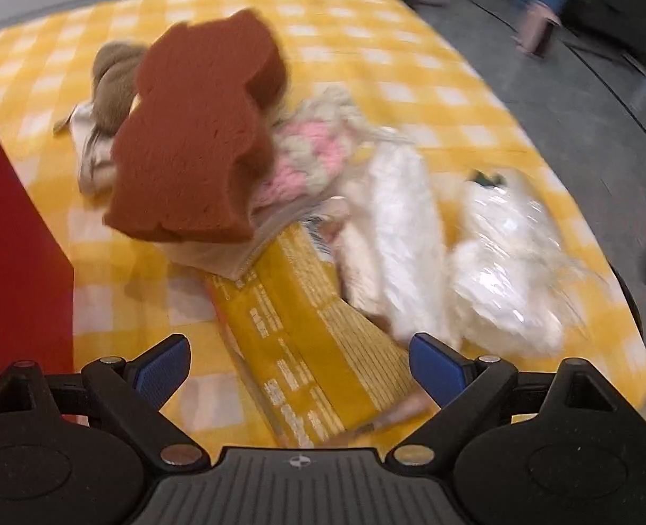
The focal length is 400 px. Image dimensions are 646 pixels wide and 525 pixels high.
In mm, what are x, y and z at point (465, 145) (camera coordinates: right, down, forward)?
(115, -92, 294)

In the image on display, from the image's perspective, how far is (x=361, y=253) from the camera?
178 millimetres

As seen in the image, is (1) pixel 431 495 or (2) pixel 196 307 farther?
(2) pixel 196 307

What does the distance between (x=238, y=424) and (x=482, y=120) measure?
0.308 meters

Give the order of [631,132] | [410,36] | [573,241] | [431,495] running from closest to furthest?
[431,495] < [573,241] < [410,36] < [631,132]

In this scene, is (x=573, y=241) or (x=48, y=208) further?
(x=573, y=241)

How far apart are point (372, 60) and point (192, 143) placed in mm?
252

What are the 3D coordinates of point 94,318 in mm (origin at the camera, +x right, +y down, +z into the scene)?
(-116, 30, 178)

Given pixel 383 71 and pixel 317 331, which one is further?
pixel 383 71

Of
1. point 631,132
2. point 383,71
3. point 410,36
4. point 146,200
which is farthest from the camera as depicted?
point 631,132

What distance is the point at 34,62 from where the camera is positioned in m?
0.268

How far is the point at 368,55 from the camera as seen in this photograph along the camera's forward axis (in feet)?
1.104

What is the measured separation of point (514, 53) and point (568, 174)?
705 millimetres

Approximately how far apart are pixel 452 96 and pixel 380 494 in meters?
0.348

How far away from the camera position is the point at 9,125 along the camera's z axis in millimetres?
225

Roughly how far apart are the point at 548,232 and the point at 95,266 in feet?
0.815

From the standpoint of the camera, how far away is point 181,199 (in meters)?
0.144

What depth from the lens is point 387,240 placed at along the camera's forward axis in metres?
0.176

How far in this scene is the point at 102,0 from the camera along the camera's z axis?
1.068 meters

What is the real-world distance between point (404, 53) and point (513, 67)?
1.229m

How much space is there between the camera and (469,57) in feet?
3.971

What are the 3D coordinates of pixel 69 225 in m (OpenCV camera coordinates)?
(-0.148, -0.021, 0.198)

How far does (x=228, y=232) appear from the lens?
0.144 m
